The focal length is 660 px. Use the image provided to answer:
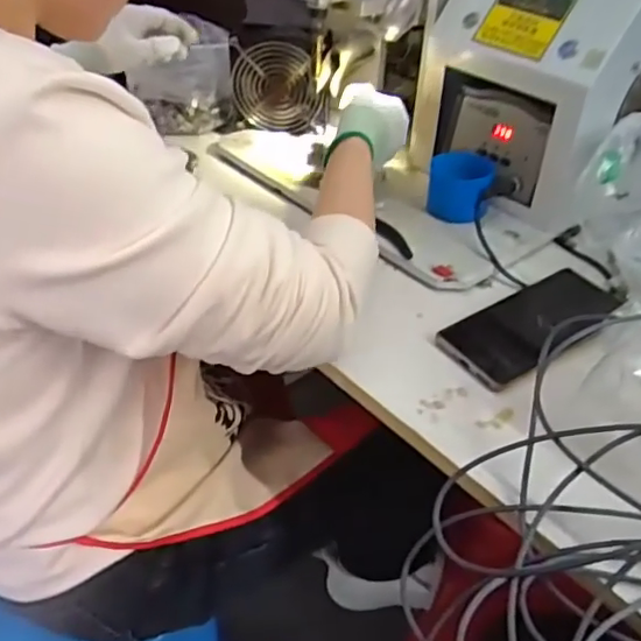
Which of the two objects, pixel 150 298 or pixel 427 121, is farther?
pixel 427 121

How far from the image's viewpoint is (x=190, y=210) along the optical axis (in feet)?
1.29

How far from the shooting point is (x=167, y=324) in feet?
1.33

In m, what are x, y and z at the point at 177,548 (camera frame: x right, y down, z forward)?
(-0.132, 0.210, 0.605)

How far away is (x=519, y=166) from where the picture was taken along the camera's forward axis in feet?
2.21

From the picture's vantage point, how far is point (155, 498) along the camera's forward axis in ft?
1.89

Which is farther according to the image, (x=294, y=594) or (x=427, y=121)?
(x=294, y=594)

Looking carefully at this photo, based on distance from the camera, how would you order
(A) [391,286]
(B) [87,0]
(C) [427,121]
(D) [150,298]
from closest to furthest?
(D) [150,298], (B) [87,0], (A) [391,286], (C) [427,121]

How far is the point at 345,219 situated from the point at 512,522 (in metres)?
0.24

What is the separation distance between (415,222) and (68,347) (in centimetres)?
37.2

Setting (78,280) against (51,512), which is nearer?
(78,280)

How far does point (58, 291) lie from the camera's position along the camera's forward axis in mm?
365

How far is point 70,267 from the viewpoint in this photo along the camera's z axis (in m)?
0.36

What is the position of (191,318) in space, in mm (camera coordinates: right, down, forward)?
(-80, -1, 408)

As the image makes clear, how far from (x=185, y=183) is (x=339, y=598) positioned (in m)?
0.80

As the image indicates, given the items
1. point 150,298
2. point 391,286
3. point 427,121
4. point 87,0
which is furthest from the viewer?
point 427,121

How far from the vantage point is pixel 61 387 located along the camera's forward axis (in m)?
0.47

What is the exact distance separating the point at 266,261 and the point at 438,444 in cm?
18.2

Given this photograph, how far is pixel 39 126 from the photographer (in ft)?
1.08

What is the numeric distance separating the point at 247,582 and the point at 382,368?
0.28 m

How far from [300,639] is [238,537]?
1.625 feet

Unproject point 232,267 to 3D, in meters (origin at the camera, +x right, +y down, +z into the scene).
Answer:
(-0.054, -0.033, 0.405)

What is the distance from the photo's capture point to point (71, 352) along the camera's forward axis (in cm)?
45.2
